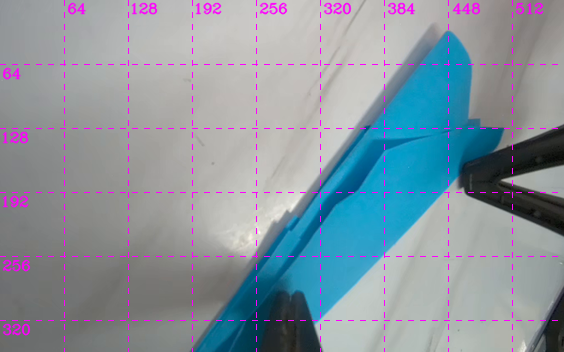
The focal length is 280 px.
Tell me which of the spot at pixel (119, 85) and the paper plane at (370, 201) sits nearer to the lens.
The spot at pixel (119, 85) is in front.
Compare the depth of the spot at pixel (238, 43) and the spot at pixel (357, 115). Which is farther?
My answer is the spot at pixel (357, 115).
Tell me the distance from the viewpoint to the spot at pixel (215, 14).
7.2 centimeters.
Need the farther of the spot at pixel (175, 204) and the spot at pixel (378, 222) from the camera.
The spot at pixel (378, 222) is farther.
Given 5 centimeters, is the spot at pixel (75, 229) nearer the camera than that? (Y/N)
N
